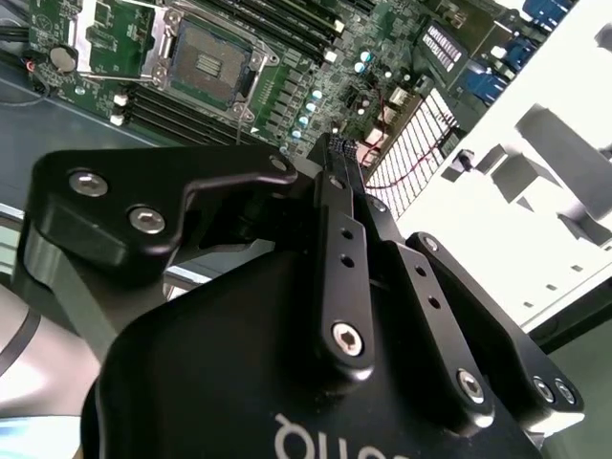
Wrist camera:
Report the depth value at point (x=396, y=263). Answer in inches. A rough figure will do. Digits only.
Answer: 4
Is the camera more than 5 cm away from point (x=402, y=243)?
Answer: Yes.
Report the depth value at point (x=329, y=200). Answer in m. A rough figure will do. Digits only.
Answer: 0.11
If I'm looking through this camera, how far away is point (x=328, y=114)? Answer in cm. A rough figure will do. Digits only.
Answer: 34
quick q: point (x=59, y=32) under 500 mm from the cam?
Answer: Yes.
